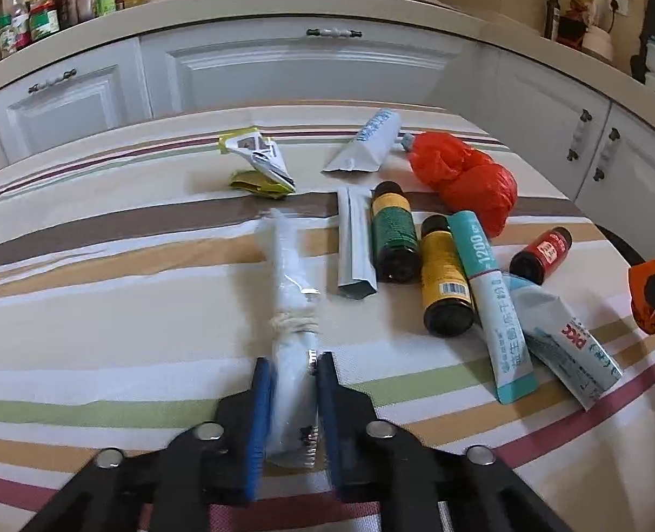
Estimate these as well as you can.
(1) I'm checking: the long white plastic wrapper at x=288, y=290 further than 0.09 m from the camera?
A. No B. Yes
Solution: B
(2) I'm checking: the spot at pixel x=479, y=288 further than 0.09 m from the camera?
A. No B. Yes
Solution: B
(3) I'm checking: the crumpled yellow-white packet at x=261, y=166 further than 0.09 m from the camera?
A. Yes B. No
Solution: A
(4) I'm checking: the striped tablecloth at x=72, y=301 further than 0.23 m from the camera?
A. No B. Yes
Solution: A
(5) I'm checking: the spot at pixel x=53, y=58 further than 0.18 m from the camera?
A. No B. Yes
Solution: B
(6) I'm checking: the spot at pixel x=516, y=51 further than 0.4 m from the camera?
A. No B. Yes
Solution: B
